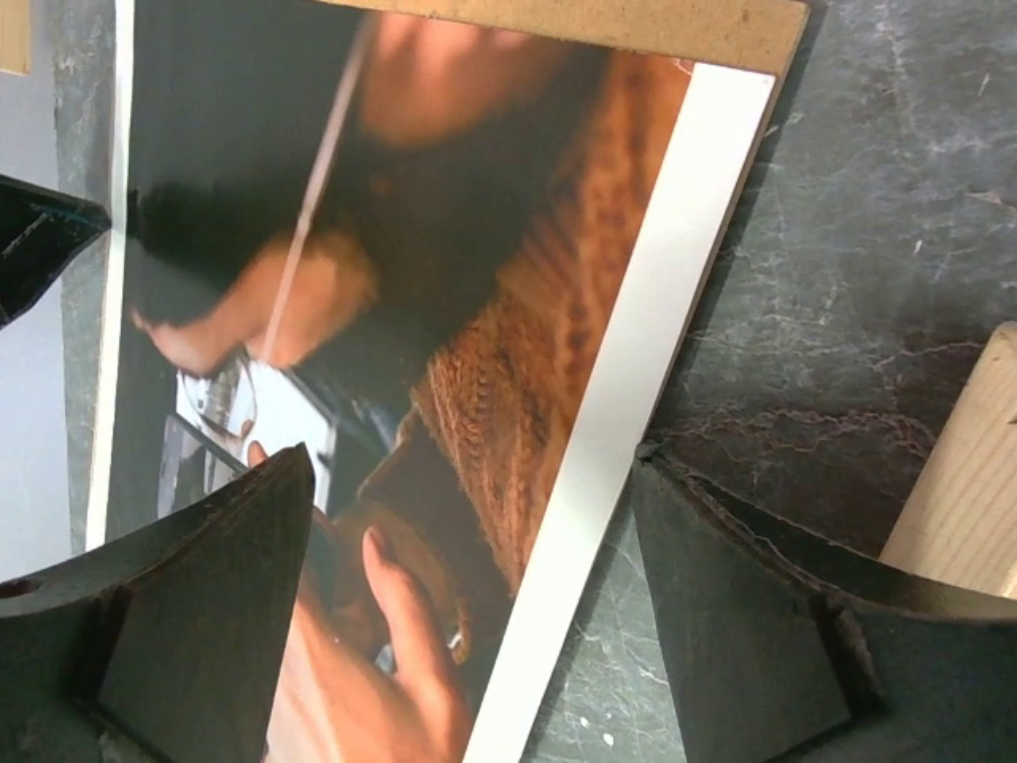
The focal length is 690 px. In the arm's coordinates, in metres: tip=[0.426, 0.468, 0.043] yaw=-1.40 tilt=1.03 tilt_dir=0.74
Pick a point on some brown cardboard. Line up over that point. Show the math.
Brown cardboard: pixel (726, 32)
Going straight down, the gripper lands at: (552, 443)
Offset right in the picture: about 0.044 m
Offset up in the picture: about 0.087 m
Picture right, in the arm's axes = (cos(yaw), sin(yaw)) = (cos(-1.40), sin(-1.40)) = (0.170, -0.985)
Picture up, in the arm's axes = (-sin(yaw), cos(yaw)) = (0.985, 0.170)
Move = offset right * picture right + offset up * picture up = 0.044 * (0.170, -0.985) + 0.087 * (0.985, 0.170) = (0.093, -0.029) m
Target = tip + move = (0.426, 0.468) + (0.093, -0.029) = (0.519, 0.439) m
Length of the move = sqrt(0.093^2 + (-0.029)^2) = 0.097 m
Lined up already (within 0.02 m)? 0.097 >= 0.02, so no
